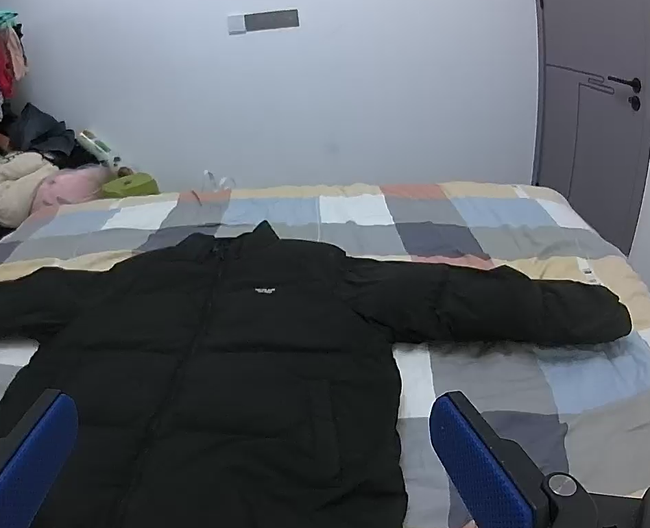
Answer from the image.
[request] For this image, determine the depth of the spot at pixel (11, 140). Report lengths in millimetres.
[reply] 1719 millimetres.
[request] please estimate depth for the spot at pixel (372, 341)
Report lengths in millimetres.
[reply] 596 millimetres.
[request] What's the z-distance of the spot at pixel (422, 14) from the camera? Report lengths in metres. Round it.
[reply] 1.77 metres.
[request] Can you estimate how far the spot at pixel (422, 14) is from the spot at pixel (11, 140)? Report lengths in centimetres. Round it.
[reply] 222 centimetres.
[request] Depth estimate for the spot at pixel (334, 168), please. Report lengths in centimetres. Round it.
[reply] 217 centimetres.
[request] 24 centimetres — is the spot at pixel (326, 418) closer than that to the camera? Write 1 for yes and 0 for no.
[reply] 0
